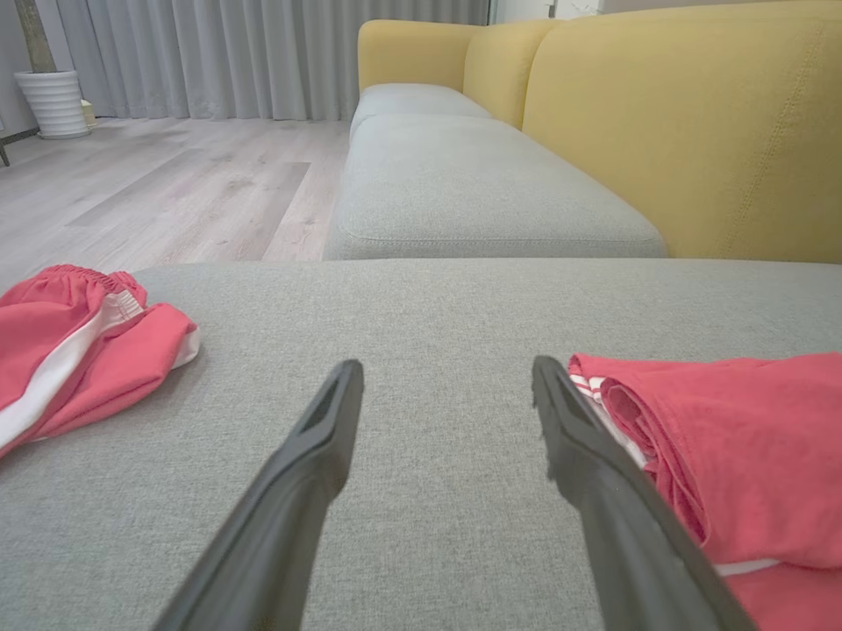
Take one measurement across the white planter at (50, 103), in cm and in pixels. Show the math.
Physical size ≈ 28.9 cm
Edge pixels: (31, 108), (81, 96)
Size in the image = √((81 − 31)² + (108 − 96)²) = 51 px
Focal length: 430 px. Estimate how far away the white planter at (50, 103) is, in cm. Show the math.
Depth = focal length × physical size / size in the image = 430 × 28.9 / 51 = 243.7 cm
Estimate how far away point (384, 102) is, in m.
1.790
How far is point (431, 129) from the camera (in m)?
1.182
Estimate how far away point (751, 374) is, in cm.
25.9
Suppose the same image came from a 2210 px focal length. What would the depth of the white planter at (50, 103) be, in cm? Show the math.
Depth = focal length × physical size / size in the image = 2210 × 28.9 / 51 = 1252.3 cm
